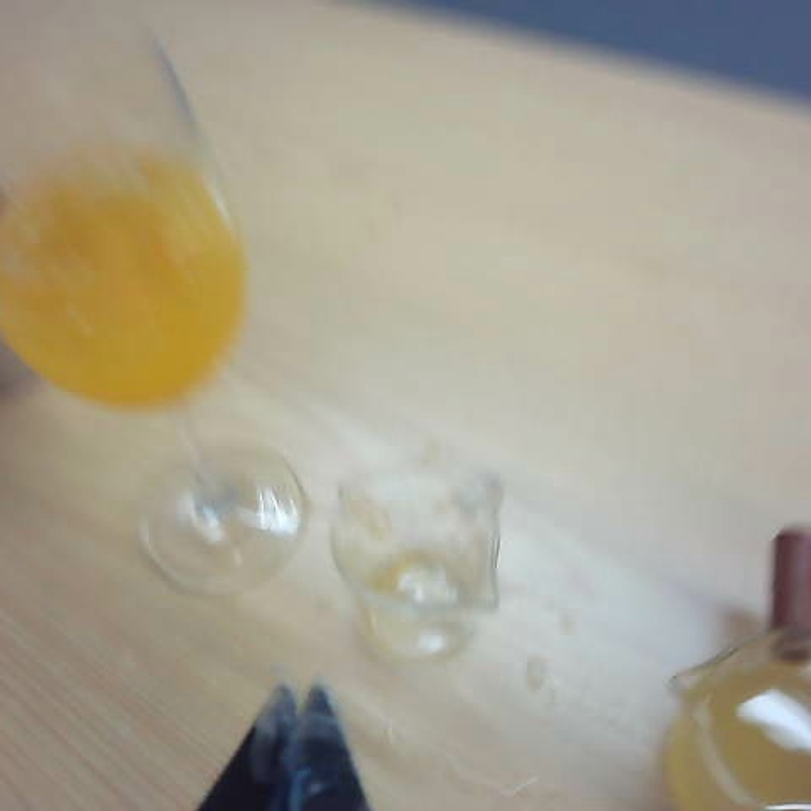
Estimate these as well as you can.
Side to side, the width of the measuring cup at (416, 548) is about 0.070 m.
